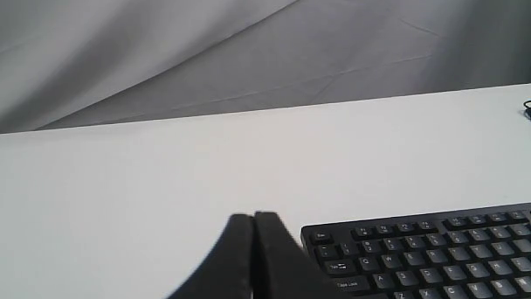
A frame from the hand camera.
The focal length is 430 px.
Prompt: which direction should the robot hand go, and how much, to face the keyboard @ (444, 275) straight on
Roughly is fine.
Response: About 149 mm to the right and 139 mm down.

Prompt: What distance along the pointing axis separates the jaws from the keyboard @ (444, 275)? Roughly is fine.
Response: Roughly 179 mm.

